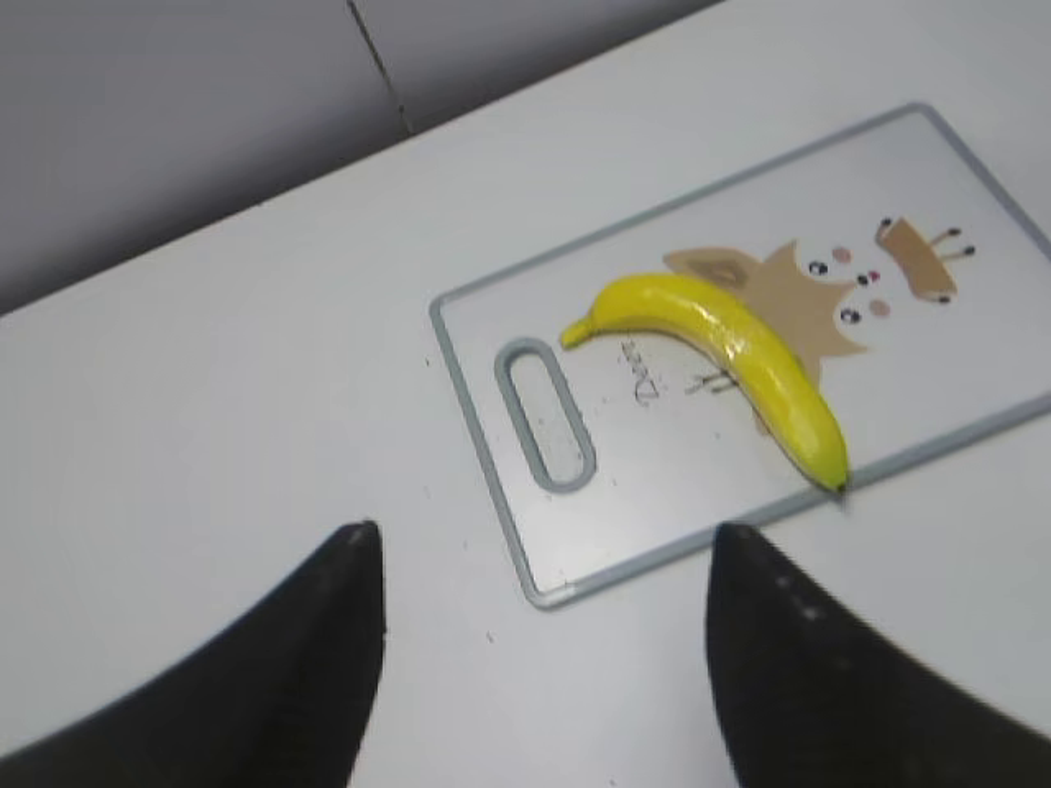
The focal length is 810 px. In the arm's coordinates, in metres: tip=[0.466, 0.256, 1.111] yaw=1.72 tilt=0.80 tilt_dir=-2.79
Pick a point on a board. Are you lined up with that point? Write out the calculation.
Board: at (542, 567)
Where the gripper would land, going straight down: (666, 681)
Offset right in the image ≈ -0.064 m
Offset up in the image ≈ 0.058 m
Image right, in the arm's axes = (cos(yaw), sin(yaw)) = (cos(1.72), sin(1.72)) = (-0.149, 0.989)
Image up, in the arm's axes = (-sin(yaw), cos(yaw)) = (-0.989, -0.149)
Move = offset right * image right + offset up * image up = -0.064 * (-0.149, 0.989) + 0.058 * (-0.989, -0.149) = (-0.048, -0.072) m
Goal = tip + move = (0.466, 0.256) + (-0.048, -0.072) = (0.418, 0.184) m
Distance to move = sqrt((-0.048)^2 + (-0.072)^2) = 0.087 m
Lined up (within 0.02 m)? 0.087 >= 0.02, so no
